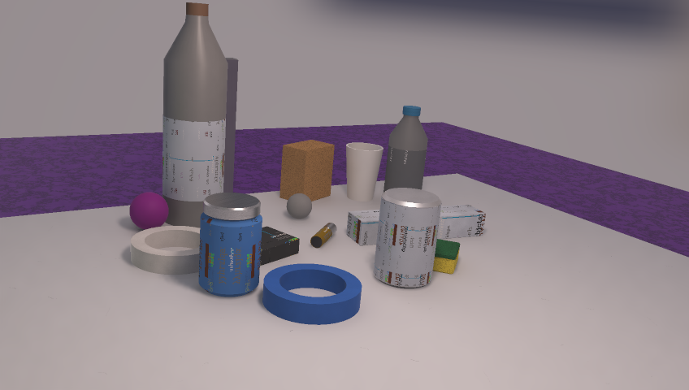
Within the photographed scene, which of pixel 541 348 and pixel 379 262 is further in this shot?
pixel 379 262

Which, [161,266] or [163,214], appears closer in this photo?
[161,266]

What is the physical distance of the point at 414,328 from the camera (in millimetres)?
717

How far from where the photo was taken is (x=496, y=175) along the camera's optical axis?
5.062 m

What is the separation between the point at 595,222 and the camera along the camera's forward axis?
13.385 feet

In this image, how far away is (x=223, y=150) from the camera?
967 mm

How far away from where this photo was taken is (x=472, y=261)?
92.7 cm

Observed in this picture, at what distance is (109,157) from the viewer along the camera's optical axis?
4.583 meters

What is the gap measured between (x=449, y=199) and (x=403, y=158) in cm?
15.6

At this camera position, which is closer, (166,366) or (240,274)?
(166,366)

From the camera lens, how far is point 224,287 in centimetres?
74.2

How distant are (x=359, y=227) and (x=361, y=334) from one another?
0.270m

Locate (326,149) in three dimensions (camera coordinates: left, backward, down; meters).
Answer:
(0.031, -1.133, -0.078)

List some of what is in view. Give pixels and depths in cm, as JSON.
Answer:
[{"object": "ball", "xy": [299, 205], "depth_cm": 101.6}, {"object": "box", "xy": [306, 169], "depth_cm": 110.0}]

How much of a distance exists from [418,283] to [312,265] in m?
0.132

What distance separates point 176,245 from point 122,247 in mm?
69

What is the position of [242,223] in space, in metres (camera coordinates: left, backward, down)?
(0.112, -0.729, 0.031)

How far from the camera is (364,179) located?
114.6 centimetres
